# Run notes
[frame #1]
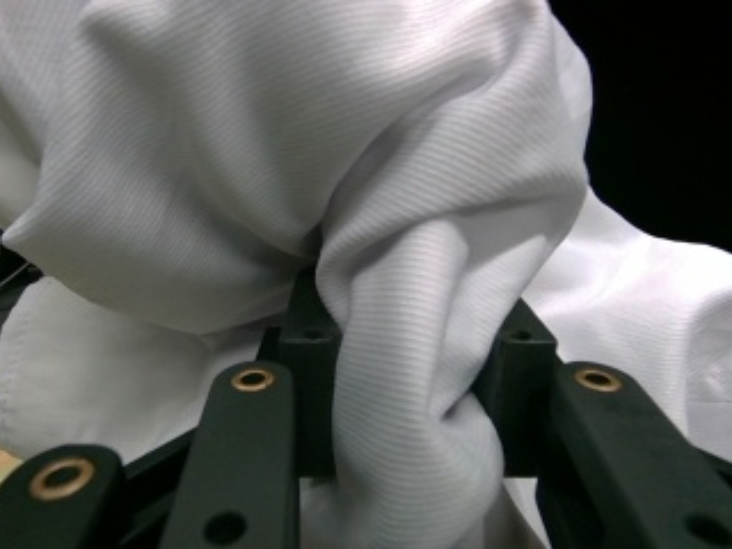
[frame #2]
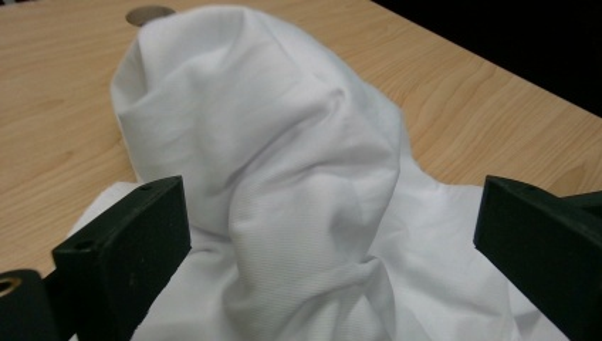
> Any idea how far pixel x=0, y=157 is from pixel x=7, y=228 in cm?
5.7 cm
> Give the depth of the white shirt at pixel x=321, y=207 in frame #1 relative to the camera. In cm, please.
8.2 cm
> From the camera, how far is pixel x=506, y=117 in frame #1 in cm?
6.9 cm
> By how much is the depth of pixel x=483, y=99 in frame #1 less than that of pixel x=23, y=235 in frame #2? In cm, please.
9.4 cm
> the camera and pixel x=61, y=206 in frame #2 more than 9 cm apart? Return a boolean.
true
